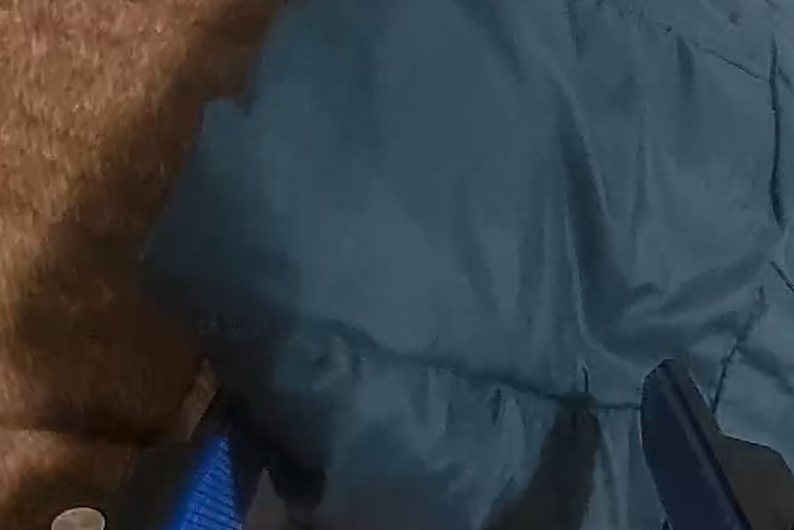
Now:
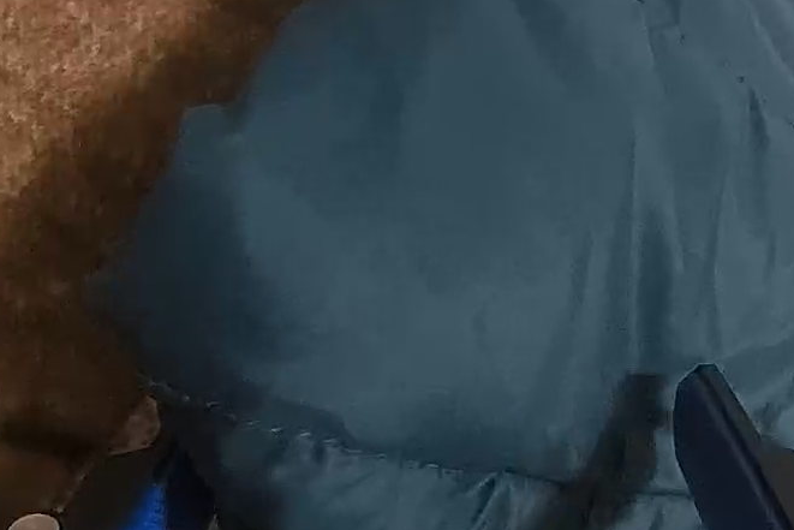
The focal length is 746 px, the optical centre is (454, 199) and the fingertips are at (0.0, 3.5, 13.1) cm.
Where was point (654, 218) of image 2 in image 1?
[584, 161]
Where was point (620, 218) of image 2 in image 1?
[565, 161]
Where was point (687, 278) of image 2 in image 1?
[624, 214]
